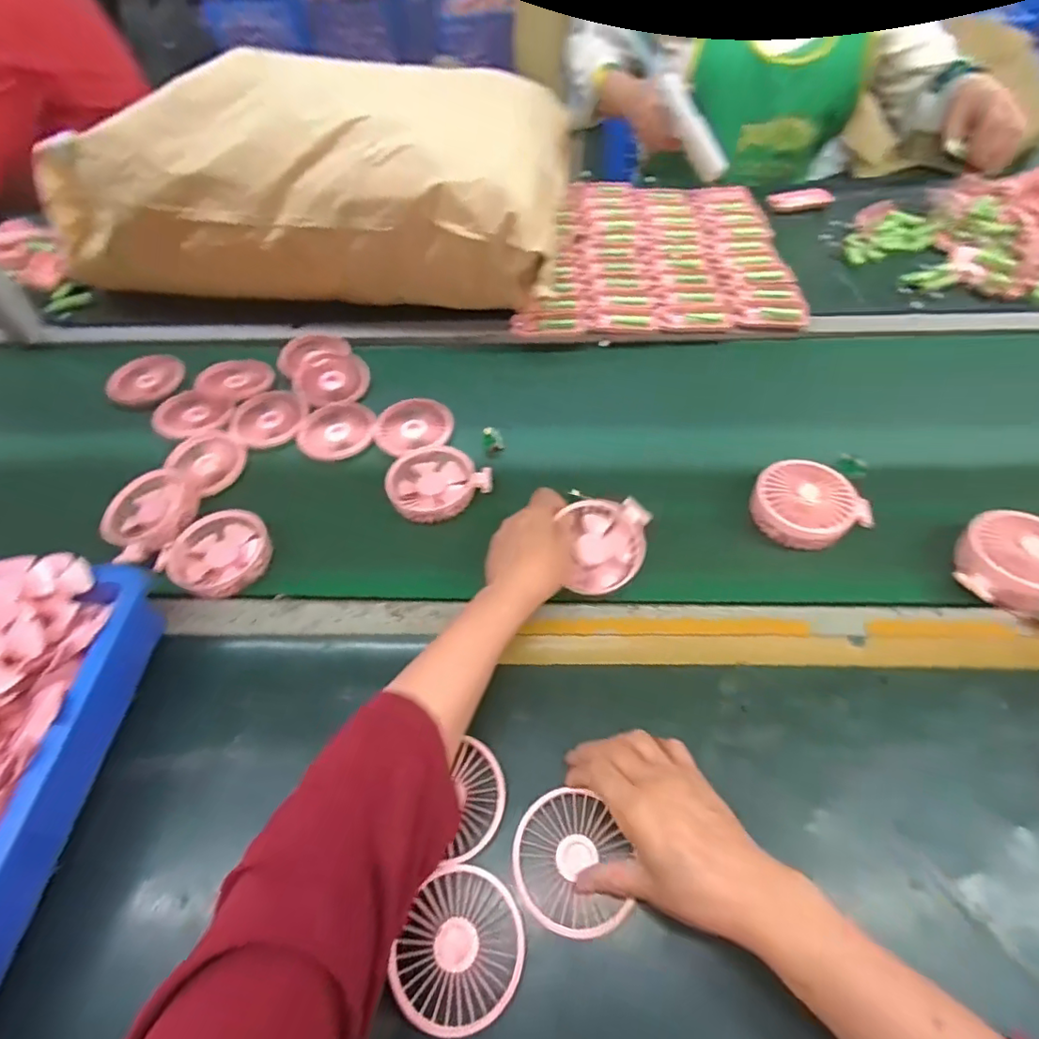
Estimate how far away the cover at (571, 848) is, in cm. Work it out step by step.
Edge pixels: (573, 788), (573, 939)
Real span ≈ 10.7 cm
Apparent span = 939 - 788 = 151 px
Focal length ≈ 570 px
Depth = focal length × real span / apparent span = 570 × 10.7 / 151 = 40.4 cm
